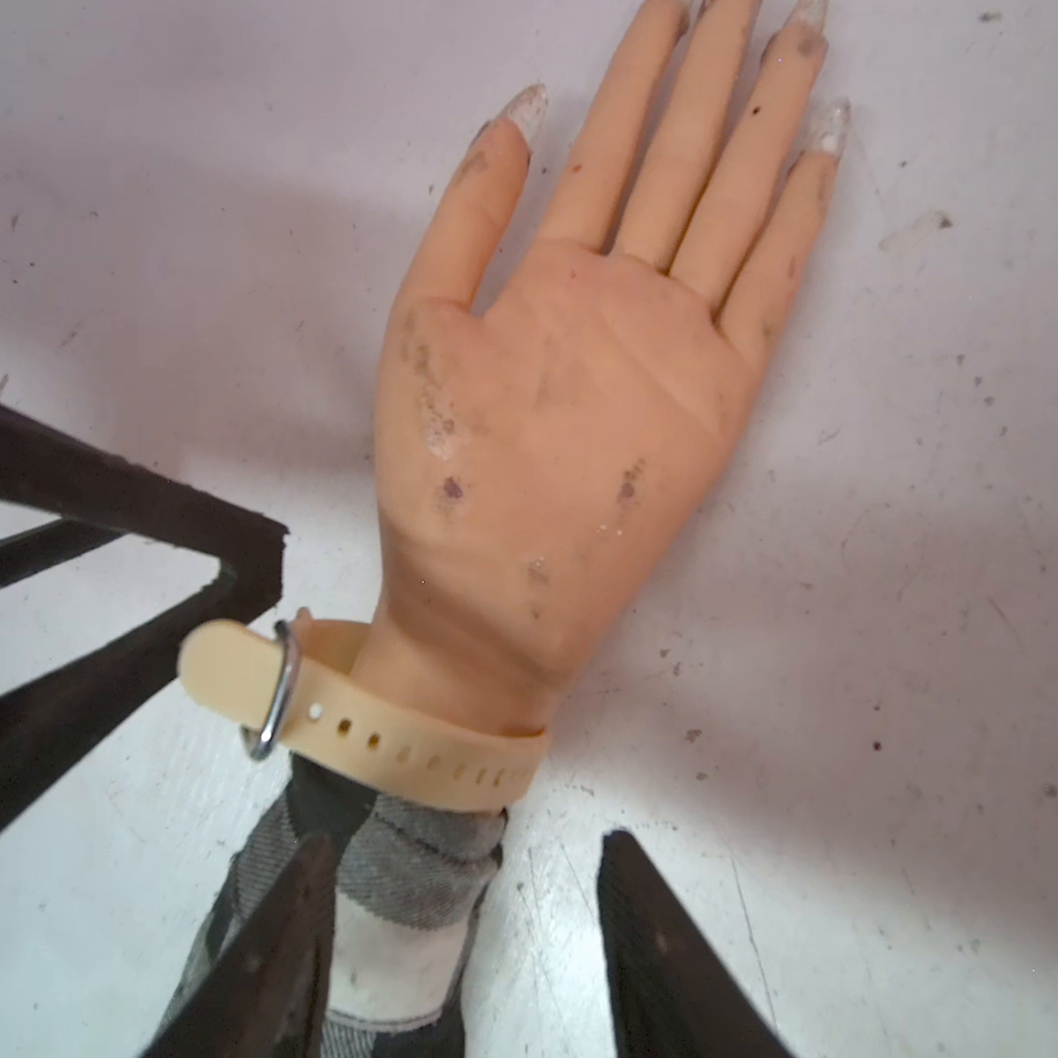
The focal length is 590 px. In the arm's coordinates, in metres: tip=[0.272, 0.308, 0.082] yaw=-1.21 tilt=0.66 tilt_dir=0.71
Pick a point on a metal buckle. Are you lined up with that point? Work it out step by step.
Metal buckle: at (261, 740)
Going straight down, the gripper lands at: (523, 807)
Error right in the picture ≈ -0.042 m
Error up in the picture ≈ 0.017 m
Picture right, in the arm's axes = (cos(yaw), sin(yaw)) = (cos(-1.21), sin(-1.21)) = (0.353, -0.936)
Picture up, in the arm's axes = (-sin(yaw), cos(yaw)) = (0.936, 0.353)
Move = error right × picture right + error up × picture up = -0.042 × (0.353, -0.936) + 0.017 × (0.936, 0.353) = (0.001, 0.045) m
Target = tip + move = (0.272, 0.308) + (0.001, 0.045) = (0.273, 0.353) m
Distance to move = √(0.001² + 0.045²) = 0.045 m
Lined up (within 0.02 m)? 0.045 ≥ 0.02, so no
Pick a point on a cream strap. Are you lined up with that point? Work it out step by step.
Cream strap: at (431, 762)
Going straight down, the gripper lands at: (523, 807)
Error right in the picture ≈ -0.016 m
Error up in the picture ≈ 0.011 m
Picture right, in the arm's axes = (cos(yaw), sin(yaw)) = (cos(-1.21), sin(-1.21)) = (0.353, -0.936)
Picture up, in the arm's axes = (-sin(yaw), cos(yaw)) = (0.936, 0.353)
Move = error right × picture right + error up × picture up = -0.016 × (0.353, -0.936) + 0.011 × (0.936, 0.353) = (0.005, 0.019) m
Target = tip + move = (0.272, 0.308) + (0.005, 0.019) = (0.277, 0.327) m
Distance to move = √(0.005² + 0.019²) = 0.01965 m
Lined up (within 0.02 m)? 0.01965 < 0.02, so yes
